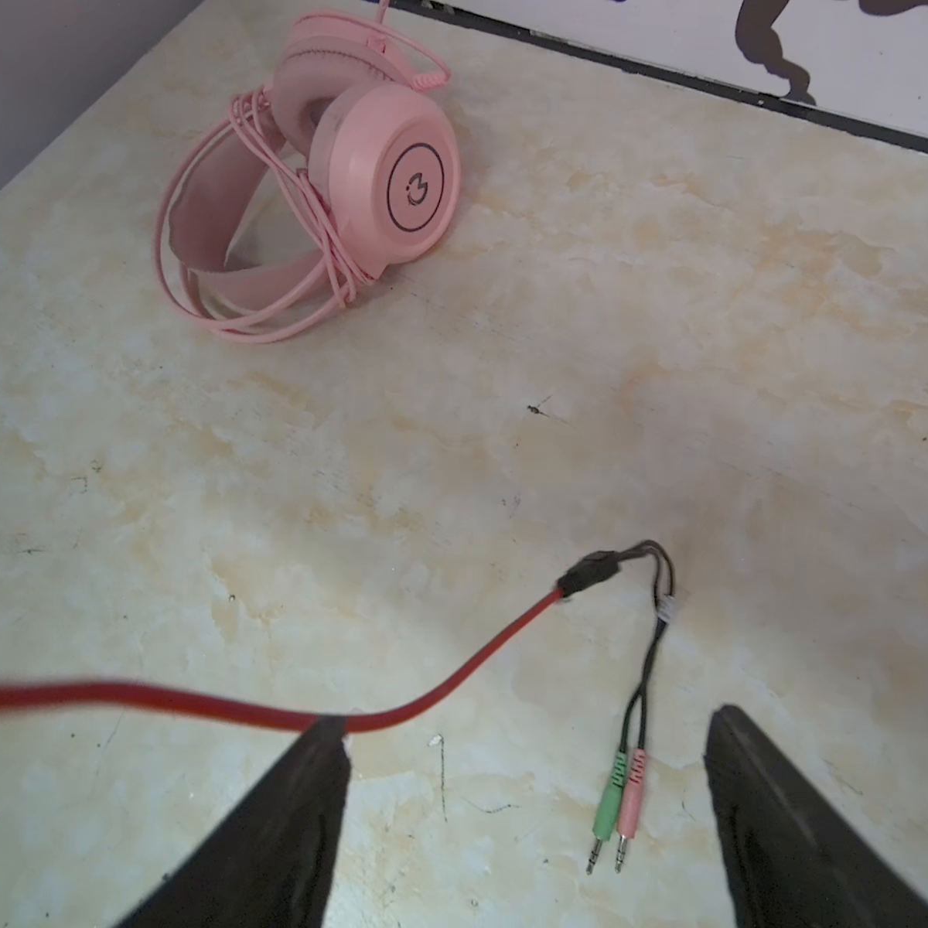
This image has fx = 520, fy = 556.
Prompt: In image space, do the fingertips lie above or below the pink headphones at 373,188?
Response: Below

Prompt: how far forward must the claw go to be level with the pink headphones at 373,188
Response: 27.9 cm

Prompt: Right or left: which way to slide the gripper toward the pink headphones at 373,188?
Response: Left

